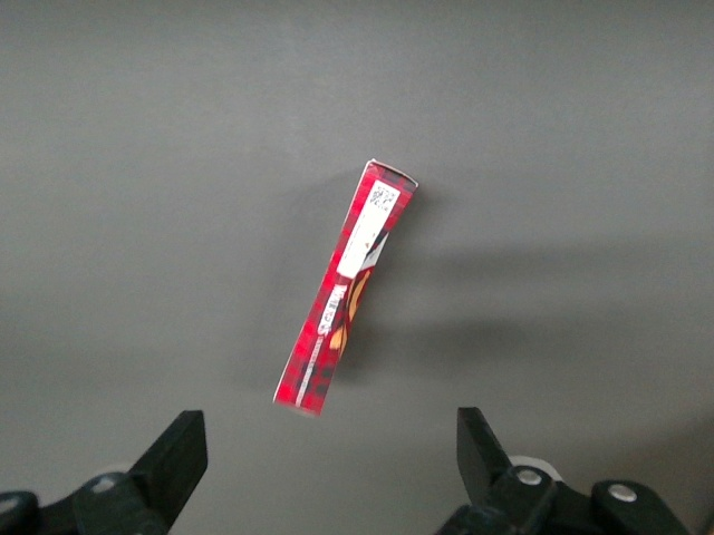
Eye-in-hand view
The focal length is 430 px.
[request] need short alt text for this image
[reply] Plaid box on grey surface, gripper below
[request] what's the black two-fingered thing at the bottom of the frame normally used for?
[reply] gripping and picking up objects
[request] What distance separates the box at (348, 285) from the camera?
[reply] around 330 mm
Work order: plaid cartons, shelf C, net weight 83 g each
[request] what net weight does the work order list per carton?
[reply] 83 g
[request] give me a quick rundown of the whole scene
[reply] A slim red and black plaid box with white label areas lies at an angle on a plain grey surface. Two black gripper fingers come in from the bottom corners. Soft shadows fall to the right and nothing else is on the surface.
